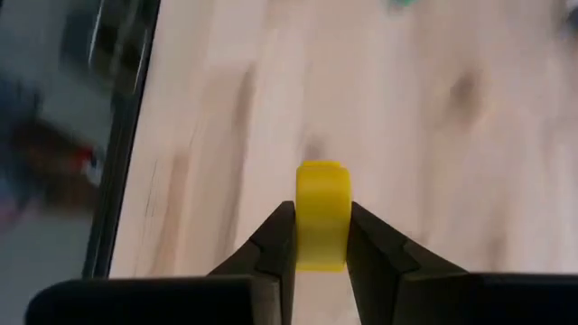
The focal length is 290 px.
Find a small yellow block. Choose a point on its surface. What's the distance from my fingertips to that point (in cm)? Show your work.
Where the fingertips would meet: at (322, 212), depth ≈ 10.9 cm
Small yellow block: at (323, 183), depth ≈ 9.2 cm
Ahead = object depth - fingertip depth = 9.2 - 10.9 = -1.7 cm
Right of the fingertips ≈ -0.1 cm
Down from the fingertips ≈ -1.2 cm
Total distance = √(ahead² + right² + down²) = √((-1.7)² + (-0.1)² + (-1.2)²) = 2.1 cm
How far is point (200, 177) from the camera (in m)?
0.222
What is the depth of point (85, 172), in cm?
23.8
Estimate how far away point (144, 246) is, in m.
0.218
